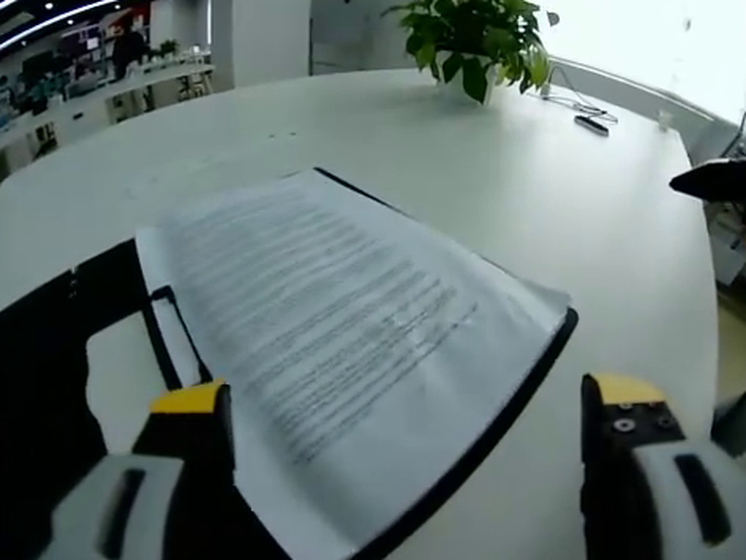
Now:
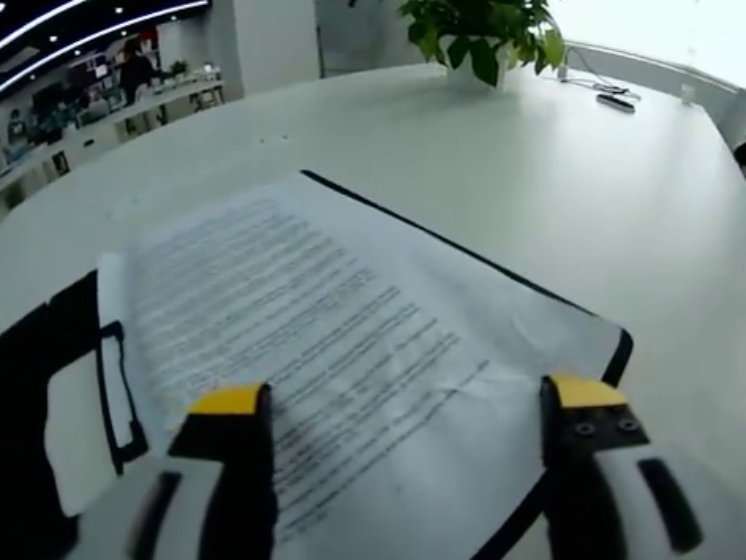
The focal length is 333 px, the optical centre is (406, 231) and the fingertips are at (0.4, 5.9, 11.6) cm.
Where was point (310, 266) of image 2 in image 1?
[341, 246]
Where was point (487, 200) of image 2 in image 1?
[473, 205]
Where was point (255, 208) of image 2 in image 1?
[284, 195]
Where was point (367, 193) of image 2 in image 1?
[376, 193]
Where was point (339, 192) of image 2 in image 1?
[351, 189]
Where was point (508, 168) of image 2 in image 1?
[490, 180]
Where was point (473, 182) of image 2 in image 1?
[462, 190]
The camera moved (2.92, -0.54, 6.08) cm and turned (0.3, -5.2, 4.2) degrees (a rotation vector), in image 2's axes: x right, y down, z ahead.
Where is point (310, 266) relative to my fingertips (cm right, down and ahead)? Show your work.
Match in image 1: (341, 246)
Lens distortion: small
With the camera's turn undone = (341, 246) rotated by (-0.3, 5.2, -4.2) degrees = (373, 251)
Shift in x = 373 - 310 = 63 px
Pixels from centre = 373 - 406 = -33 px
Depth = (focal length · move right - pixels from centre · move ahead) / shift = (333 · 2.92 - (-33) · 6.08) / 63 = (972.36 - (-200.64)) / 63 = 1173 / 63 = 18.6 cm
Right of the camera = (x - centre x) · depth / focal length = (310 - 406) · 18.6 / 333 = -5.4 cm
Down from the camera = (y - centre y) · depth / focal length = (266 - 231) · 18.6 / 333 = 2.0 cm
From the fingertips = (right, down, depth) - fingertips = (-5.4, 2.0, 18.6) - (0.4, 5.9, 11.6) = (-5.8, -3.9, 7.0) cm
Would closing now pinch that exact spot? no
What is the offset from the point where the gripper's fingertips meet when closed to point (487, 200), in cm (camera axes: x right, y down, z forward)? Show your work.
Match in image 1: (473, 205)
Lens distortion: too large to triangulate
Depth by eye ≈ 26.3 cm
Right of the camera ≈ 6.5 cm
Down from the camera ≈ -2.6 cm
From the fingertips = (right, down, depth) - fingertips = (6.5, -2.6, 26.3) - (0.4, 5.9, 11.6) = (6.1, -8.5, 14.7) cm
Would closing now pinch that exact spot? no
